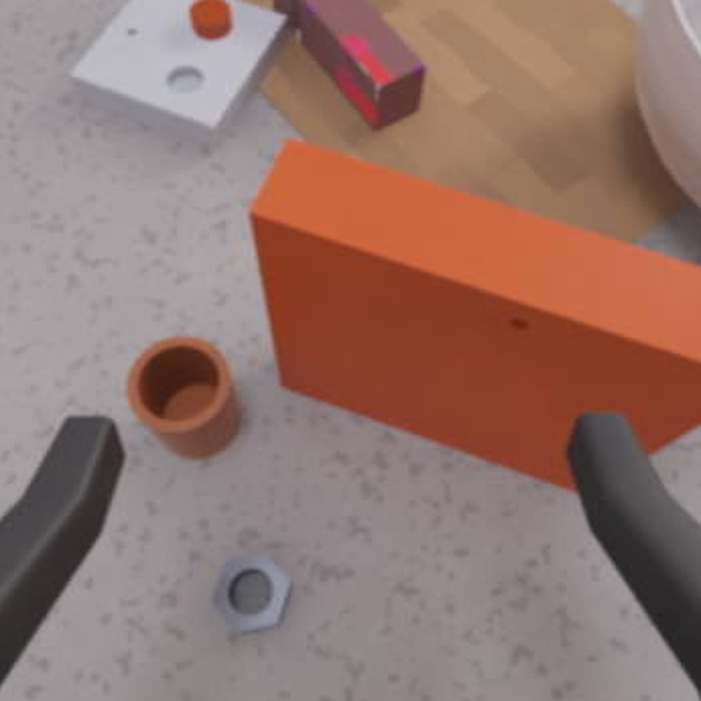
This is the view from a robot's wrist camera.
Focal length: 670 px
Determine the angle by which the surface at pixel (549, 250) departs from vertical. 90°
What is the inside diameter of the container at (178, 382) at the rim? 30 mm
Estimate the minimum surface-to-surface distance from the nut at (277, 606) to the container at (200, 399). 44 mm
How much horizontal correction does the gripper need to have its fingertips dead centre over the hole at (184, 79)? 237 mm
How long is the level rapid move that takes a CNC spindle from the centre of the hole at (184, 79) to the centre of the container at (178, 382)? 173 mm
